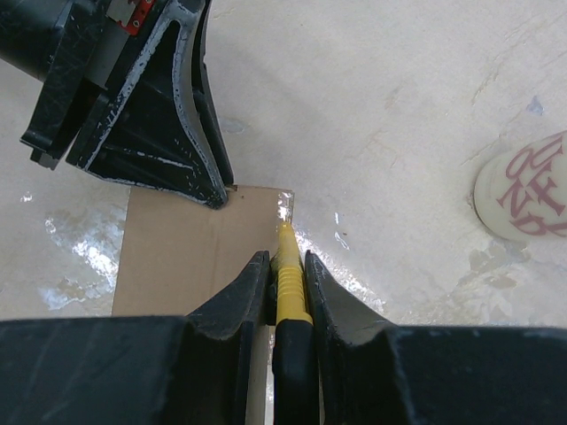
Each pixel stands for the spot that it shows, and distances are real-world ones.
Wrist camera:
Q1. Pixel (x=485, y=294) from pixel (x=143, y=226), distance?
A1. 277 mm.

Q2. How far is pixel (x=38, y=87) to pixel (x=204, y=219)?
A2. 186 mm.

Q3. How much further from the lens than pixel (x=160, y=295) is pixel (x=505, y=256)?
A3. 92 mm.

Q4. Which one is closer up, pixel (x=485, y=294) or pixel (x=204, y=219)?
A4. Pixel (x=204, y=219).

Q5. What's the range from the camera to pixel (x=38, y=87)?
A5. 270 mm.

